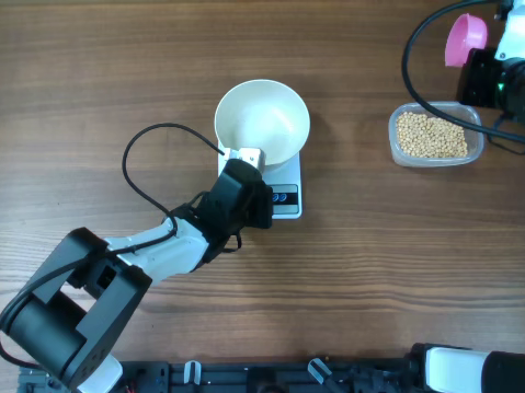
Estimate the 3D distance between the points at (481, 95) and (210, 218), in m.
0.378
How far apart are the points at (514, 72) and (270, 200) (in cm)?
38.8
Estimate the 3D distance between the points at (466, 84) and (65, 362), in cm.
52.3
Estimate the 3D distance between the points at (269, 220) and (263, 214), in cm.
1.4
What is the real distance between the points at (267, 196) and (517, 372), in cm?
44.5
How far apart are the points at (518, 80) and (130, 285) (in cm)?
43.5
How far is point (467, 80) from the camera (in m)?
0.582
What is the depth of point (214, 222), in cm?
71.0
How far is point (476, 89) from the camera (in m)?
0.586
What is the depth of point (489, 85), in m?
0.563
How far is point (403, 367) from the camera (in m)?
0.725
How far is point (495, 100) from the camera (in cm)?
55.5
